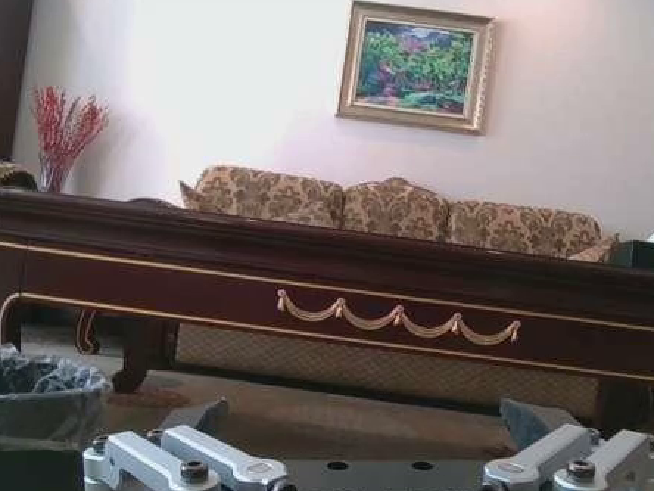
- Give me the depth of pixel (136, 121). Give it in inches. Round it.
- 130in
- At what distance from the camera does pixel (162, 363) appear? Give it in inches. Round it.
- 89in
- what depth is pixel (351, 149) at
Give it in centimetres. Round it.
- 323cm
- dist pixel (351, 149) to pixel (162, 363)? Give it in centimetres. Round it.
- 159cm
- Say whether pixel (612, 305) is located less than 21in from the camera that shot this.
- no
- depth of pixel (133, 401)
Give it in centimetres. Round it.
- 166cm
